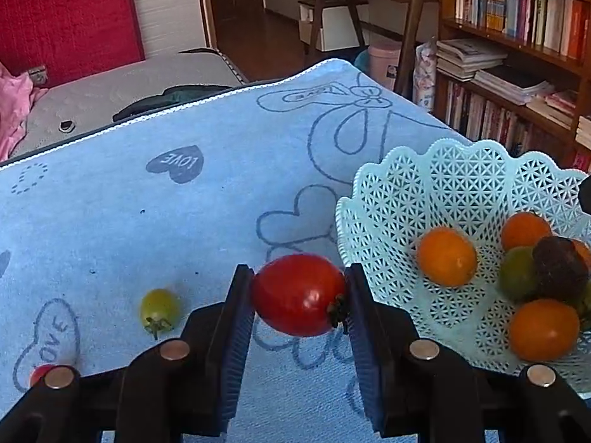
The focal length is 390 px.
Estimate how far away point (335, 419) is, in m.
0.175
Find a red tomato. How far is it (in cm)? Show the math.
Position in the image: (300, 295)
Edge pixels: (253, 284), (338, 303)
Size in pixels = √((338 - 253)² + (303 - 284)²) = 87 px
Physical size ≈ 2.6 cm
Distance from the camera = focal length · physical size / size in pixels = 390 · 2.6 / 87 = 11.7 cm
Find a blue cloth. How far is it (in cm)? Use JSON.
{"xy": [113, 215], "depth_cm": 33.2}
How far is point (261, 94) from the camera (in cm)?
52.6
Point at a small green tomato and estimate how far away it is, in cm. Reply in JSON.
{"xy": [159, 308], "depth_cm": 22.1}
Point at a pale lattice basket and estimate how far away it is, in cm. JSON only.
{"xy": [430, 177], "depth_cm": 28.2}
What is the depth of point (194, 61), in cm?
191.9
